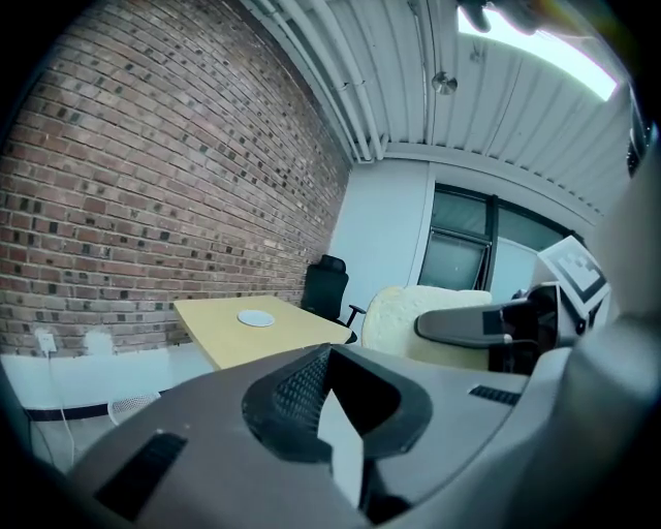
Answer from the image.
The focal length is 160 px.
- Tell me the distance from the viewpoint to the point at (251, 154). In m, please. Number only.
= 0.82
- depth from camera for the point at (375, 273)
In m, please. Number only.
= 1.86
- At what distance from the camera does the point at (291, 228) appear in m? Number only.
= 1.37
